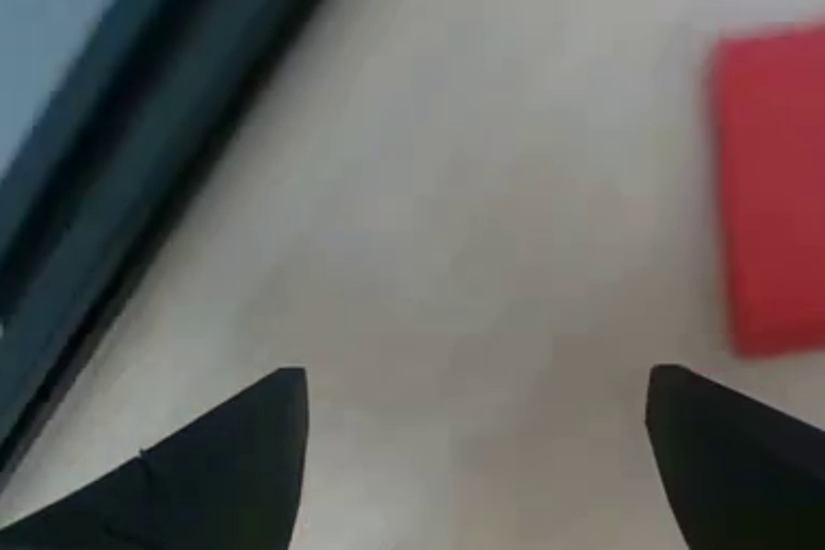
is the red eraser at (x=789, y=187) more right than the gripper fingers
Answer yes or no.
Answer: yes
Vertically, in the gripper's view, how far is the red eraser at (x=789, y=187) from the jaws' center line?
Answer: up 0.034 m
